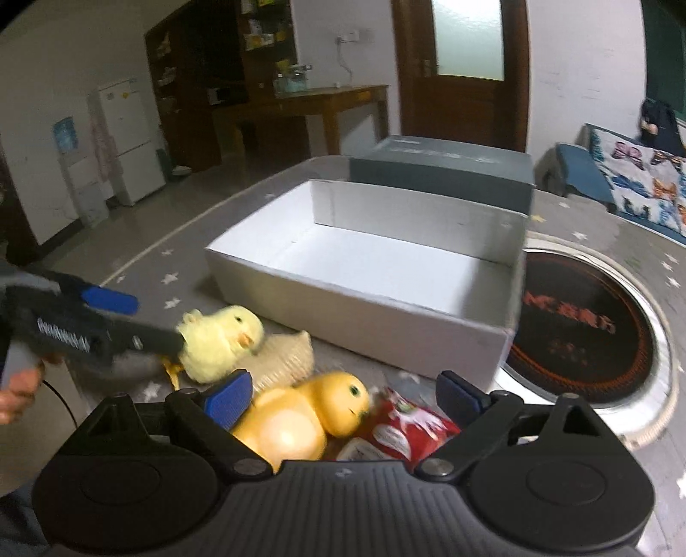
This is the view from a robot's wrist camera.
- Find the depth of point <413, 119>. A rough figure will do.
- Approximately 189 centimetres
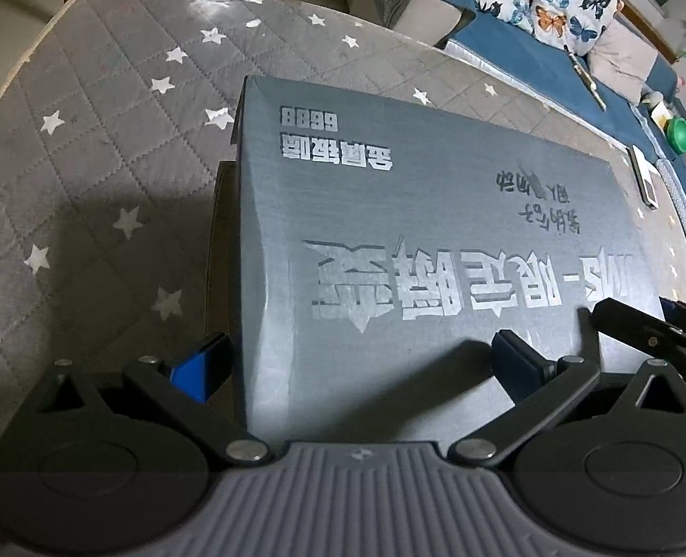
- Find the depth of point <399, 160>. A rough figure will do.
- Approximately 16 centimetres
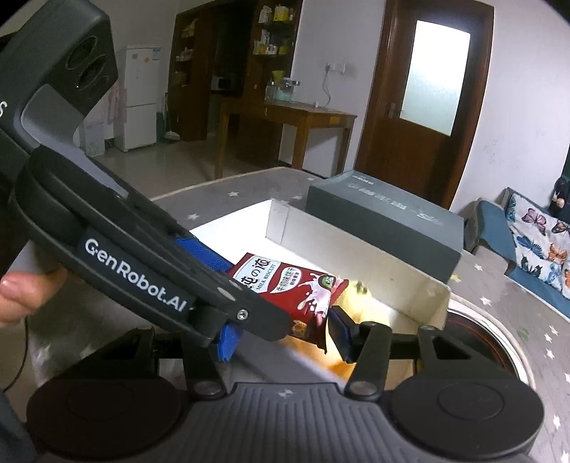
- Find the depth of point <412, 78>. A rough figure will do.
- Approximately 167 centimetres
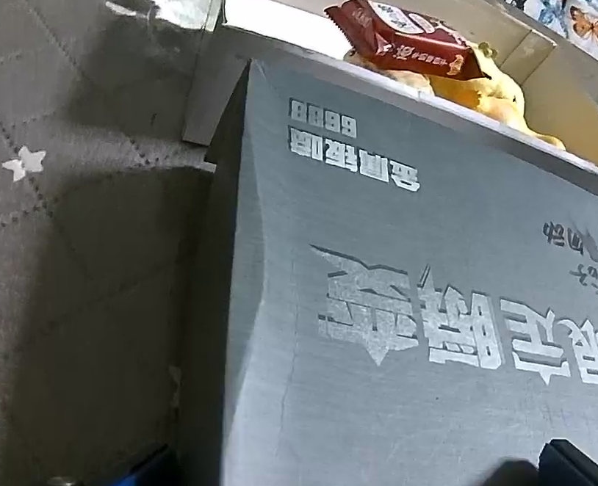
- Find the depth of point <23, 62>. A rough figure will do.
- Approximately 25 centimetres
